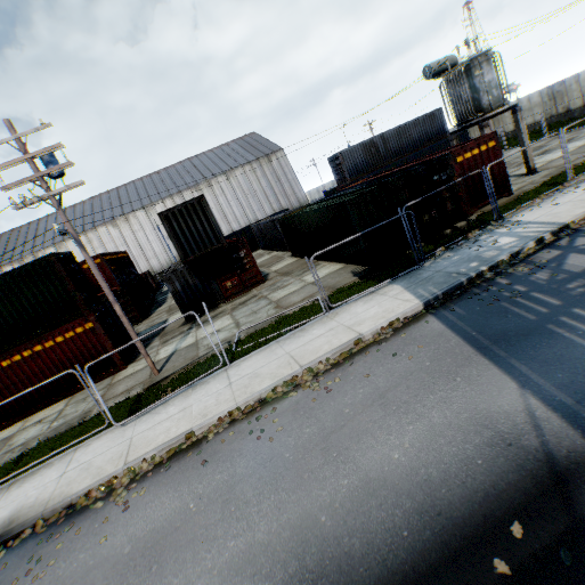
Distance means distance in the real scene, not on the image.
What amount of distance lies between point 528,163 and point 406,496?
66.3 feet

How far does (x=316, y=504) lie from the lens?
5.42 m

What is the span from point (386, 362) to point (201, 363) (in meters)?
7.35

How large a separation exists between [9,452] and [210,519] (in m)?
11.3

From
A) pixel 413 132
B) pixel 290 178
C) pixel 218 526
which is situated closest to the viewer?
pixel 218 526

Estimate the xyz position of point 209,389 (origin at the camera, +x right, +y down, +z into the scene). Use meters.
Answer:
(-2.45, 2.86, 10.66)

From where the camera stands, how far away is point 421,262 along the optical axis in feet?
43.8

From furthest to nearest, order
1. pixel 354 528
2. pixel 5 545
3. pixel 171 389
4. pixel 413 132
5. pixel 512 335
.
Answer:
1. pixel 413 132
2. pixel 171 389
3. pixel 5 545
4. pixel 512 335
5. pixel 354 528

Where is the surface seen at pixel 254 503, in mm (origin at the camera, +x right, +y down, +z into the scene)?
(-626, 3494, 5963)

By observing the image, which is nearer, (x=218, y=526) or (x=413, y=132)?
(x=218, y=526)

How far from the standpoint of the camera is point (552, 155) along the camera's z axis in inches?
858

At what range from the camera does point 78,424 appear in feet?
42.0

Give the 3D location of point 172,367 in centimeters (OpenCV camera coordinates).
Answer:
(-467, 295, 1415)

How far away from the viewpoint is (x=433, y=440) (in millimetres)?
5624

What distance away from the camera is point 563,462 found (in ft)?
14.6

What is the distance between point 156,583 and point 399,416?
15.0ft

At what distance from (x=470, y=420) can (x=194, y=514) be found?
16.2 ft

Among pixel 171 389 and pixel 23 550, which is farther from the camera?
pixel 171 389

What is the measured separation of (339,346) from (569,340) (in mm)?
4943

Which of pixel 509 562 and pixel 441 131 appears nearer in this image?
pixel 509 562

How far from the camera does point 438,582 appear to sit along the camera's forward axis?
3.81 m

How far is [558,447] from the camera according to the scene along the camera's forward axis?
467 centimetres

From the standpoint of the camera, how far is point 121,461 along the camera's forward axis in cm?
880
